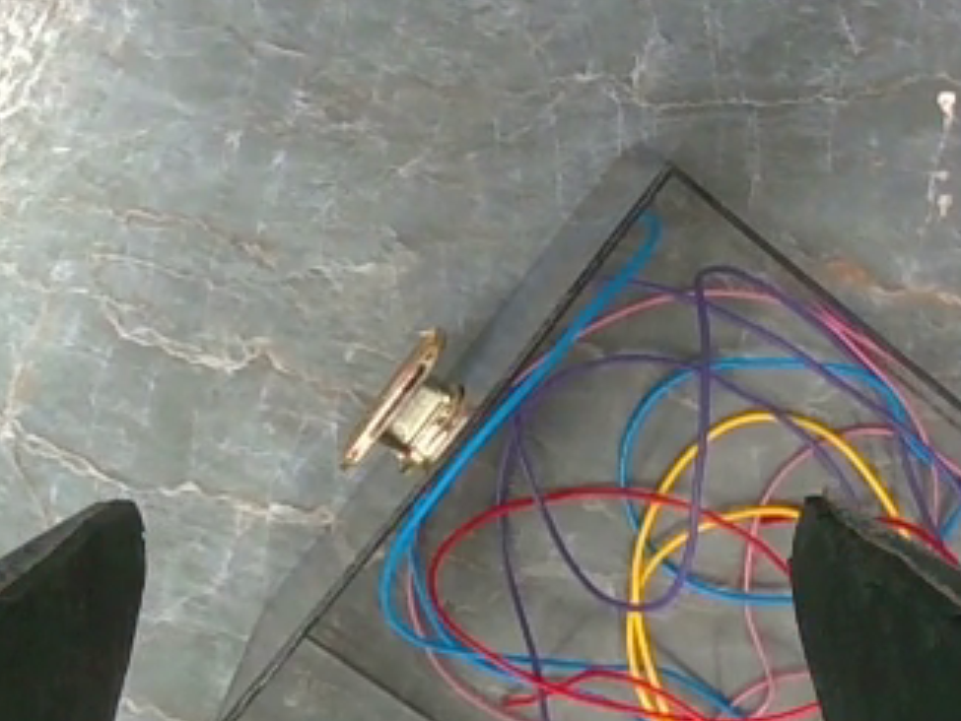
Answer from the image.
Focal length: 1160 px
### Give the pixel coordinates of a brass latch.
[403, 403]

